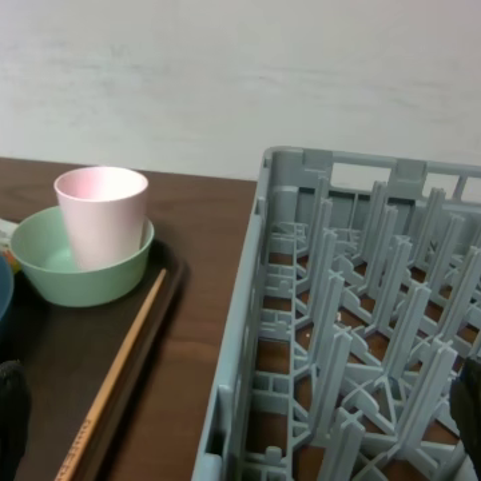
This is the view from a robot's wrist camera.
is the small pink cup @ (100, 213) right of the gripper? no
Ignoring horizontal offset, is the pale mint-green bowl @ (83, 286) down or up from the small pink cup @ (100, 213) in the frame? down
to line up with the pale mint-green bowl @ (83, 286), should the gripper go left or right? left
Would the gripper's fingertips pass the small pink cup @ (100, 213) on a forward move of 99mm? no
